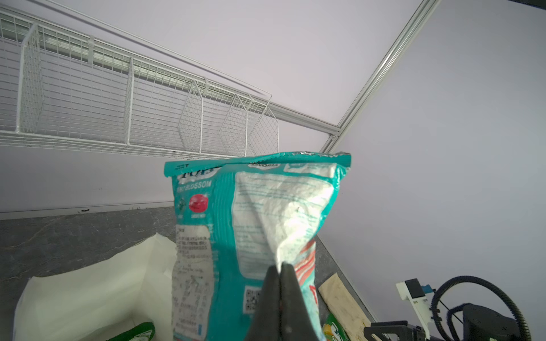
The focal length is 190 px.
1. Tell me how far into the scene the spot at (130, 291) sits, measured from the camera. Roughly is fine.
around 31 cm
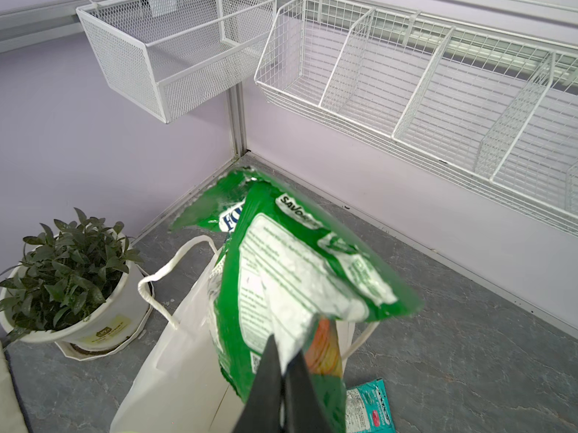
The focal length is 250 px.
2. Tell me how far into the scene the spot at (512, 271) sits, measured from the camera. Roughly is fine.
around 53 cm
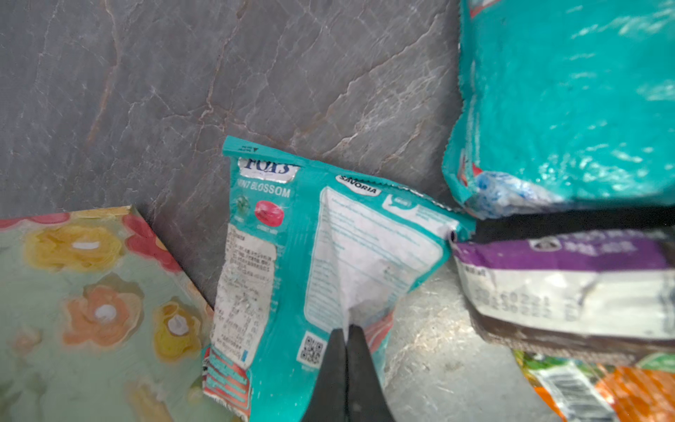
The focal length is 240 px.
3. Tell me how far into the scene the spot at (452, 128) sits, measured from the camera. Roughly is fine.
around 12 cm
